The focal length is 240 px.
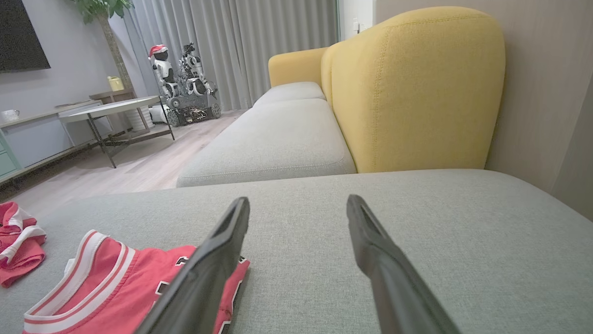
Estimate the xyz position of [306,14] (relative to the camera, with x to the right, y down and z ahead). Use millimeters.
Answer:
(137, -2043, 3377)

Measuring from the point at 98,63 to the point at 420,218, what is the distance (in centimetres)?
391.9

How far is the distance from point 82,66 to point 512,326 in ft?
12.692

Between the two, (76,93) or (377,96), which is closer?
(377,96)

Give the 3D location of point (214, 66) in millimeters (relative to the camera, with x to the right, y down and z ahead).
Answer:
(-1217, -1487, 3675)

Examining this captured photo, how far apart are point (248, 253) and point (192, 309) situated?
27.1cm

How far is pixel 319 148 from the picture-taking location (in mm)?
757

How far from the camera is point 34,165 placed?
6.029 feet

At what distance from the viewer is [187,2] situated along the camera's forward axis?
3.383 meters

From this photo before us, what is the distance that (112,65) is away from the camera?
315.0 centimetres

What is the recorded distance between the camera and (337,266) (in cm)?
28.1

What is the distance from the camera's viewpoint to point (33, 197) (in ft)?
5.358

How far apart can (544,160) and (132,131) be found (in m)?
3.858

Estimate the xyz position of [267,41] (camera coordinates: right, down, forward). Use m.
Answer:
(-0.410, -1.767, 3.525)

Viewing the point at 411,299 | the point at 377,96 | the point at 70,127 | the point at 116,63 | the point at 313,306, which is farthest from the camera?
the point at 116,63

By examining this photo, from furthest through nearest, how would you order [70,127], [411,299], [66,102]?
[66,102] > [70,127] > [411,299]

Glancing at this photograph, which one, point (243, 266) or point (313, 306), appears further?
point (243, 266)

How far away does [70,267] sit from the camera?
26.7 cm

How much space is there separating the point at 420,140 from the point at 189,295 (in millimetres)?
618

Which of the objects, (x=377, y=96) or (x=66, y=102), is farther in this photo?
(x=66, y=102)

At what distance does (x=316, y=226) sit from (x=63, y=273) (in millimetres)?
375

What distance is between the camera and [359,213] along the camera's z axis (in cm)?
9.4

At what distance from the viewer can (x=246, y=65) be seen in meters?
3.657
